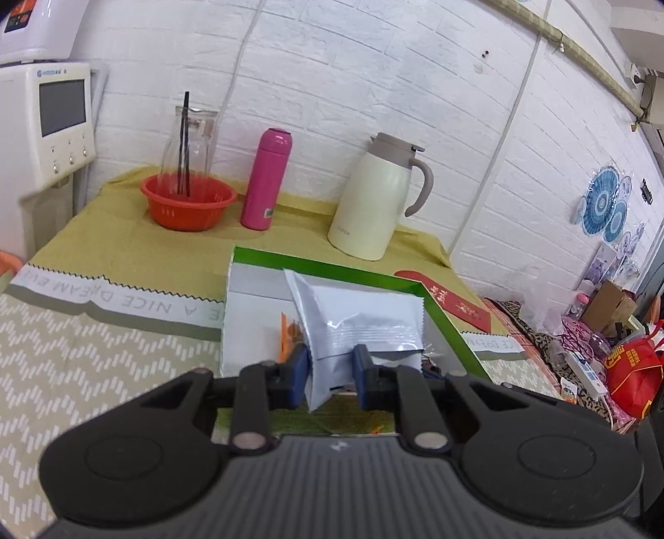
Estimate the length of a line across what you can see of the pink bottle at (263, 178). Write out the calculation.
Physical span ≈ 6.1 cm
Edge pixels: (250, 174), (281, 183)
Apparent span = √((281 - 250)² + (183 - 174)²) = 32 px
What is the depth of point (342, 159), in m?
0.65
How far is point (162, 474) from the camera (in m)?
0.04
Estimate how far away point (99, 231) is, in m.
0.38
